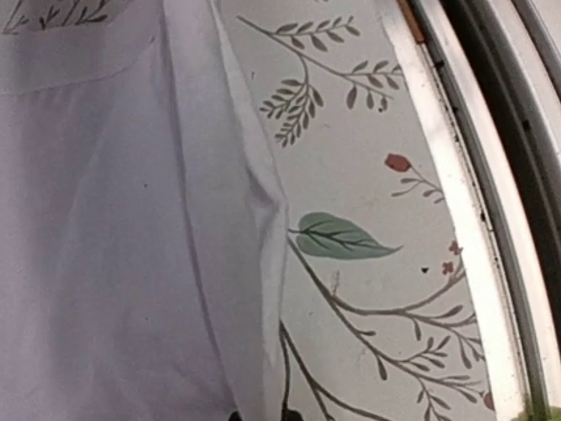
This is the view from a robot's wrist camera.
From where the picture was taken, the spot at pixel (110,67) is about 6.4 in away.
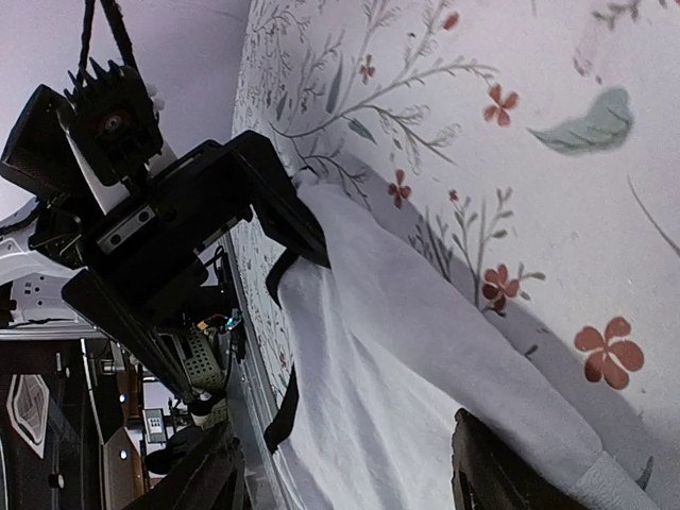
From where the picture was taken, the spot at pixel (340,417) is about 6.6 in away.
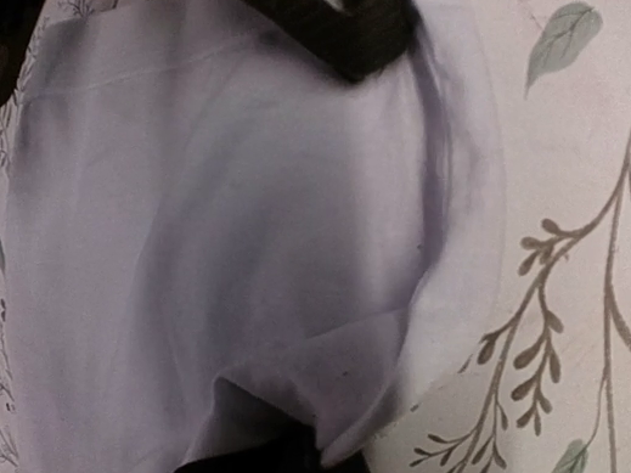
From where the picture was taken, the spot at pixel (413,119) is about 3.6 in away.
